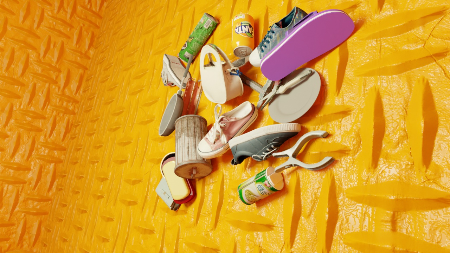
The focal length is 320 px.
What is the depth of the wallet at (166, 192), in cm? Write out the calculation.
Opposite edges: (159, 181), (176, 210)
Actual span across the view ≈ 12.9 cm
Span in the image = √((176 - 159)² + (210 - 181)²) = 34 px
Depth = focal length · actual span / span in the image = 320 · 12.9 / 34 = 121.4 cm
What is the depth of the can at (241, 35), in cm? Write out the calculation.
Opposite edges: (243, 13), (243, 57)
Actual span across the view ≈ 15.5 cm
Span in the image = 57 - 13 = 44 px
Depth = focal length · actual span / span in the image = 320 · 15.5 / 44 = 112.7 cm
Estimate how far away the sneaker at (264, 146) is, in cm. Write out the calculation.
Opposite edges: (232, 152), (300, 129)
Actual span across the view ≈ 20.6 cm
Span in the image = √((300 - 232)² + (152 - 129)²) = 72 px
Depth = focal length · actual span / span in the image = 320 · 20.6 / 72 = 91.6 cm
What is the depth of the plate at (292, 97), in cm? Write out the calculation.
Opposite edges: (310, 68), (280, 123)
Actual span across the view ≈ 17.8 cm
Span in the image = √((310 - 280)² + (123 - 68)²) = 63 px
Depth = focal length · actual span / span in the image = 320 · 17.8 / 63 = 90.4 cm
